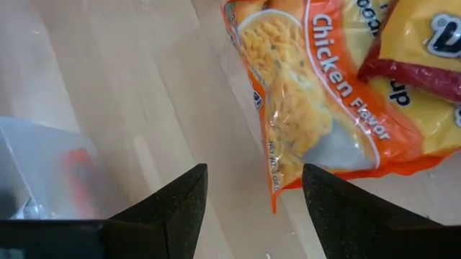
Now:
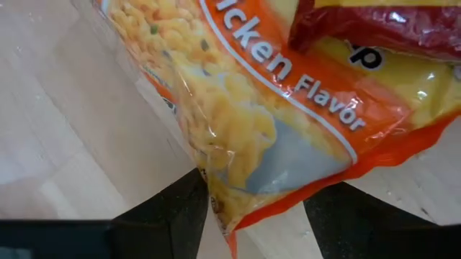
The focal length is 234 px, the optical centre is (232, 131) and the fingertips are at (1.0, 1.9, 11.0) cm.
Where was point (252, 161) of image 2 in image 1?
[313, 140]
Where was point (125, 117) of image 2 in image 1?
[214, 101]
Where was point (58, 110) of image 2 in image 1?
[164, 85]
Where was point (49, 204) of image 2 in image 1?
[135, 153]
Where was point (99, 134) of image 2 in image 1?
[190, 108]
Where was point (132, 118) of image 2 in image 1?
[219, 103]
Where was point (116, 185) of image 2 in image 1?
[190, 149]
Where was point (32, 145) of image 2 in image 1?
[137, 106]
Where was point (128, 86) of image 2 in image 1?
[222, 81]
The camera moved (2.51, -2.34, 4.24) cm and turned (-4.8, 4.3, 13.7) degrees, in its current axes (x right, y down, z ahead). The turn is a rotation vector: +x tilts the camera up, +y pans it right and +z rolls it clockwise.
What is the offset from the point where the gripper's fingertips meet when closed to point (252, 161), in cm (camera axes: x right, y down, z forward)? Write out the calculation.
Same point in image 1: (313, 140)
Lens distortion: small
Without the rotation = (313, 140) rotated by (4.8, -4.3, -13.7) degrees = (292, 104)
Disparity in y = 104 − 161 = -57 px
Pixels from centre = 104 − 131 = -27 px
Depth = (focal length × move down − pixels from centre × move ahead) ÷ disparity = (234 × (-2.34) − (-27) × 4.24) ÷ (-57) = (-547.56 − (-114.48)) ÷ (-57) = -433.08 ÷ (-57) = 7.6 cm
Right of the camera = (x − centre x) × depth ÷ focal length = (252 − 232) × 7.6 ÷ 234 = 0.6 cm
Down from the camera = (y − centre y) × depth ÷ focal length = (161 − 131) × 7.6 ÷ 234 = 1.0 cm
From the fingertips = (right, down, depth) − fingertips = (0.6, 1.0, 7.6) − (1.0, 1.9, 11.0) = (-0.4, -0.9, -3.4) cm
Between the fingers? no
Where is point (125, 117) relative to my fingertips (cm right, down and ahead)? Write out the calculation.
Same point in image 1: (214, 101)
Lens distortion: small
Without the rotation = (214, 101) rotated by (4.8, -4.3, -13.7) degrees = (187, 88)
Disparity in x = 187 − 125 = 62 px
Pixels from centre = 187 − 232 = -45 px
Depth = (focal length × move right − pixels from centre × move ahead) ÷ disparity = (234 × 2.51 − (-45) × 4.24) ÷ 62 = (587.34 − (-190.8)) ÷ 62 = 778.14 ÷ 62 = 12.6 cm
Right of the camera = (x − centre x) × depth ÷ focal length = (125 − 232) × 12.6 ÷ 234 = -5.8 cm
Down from the camera = (y − centre y) × depth ÷ focal length = (117 − 131) × 12.6 ÷ 234 = -0.8 cm
From the fingertips = (right, down, depth) − fingertips = (-5.8, -0.8, 12.6) − (1.0, 1.9, 11.0) = (-6.8, -2.7, 1.6) cm
Between the fingers? no
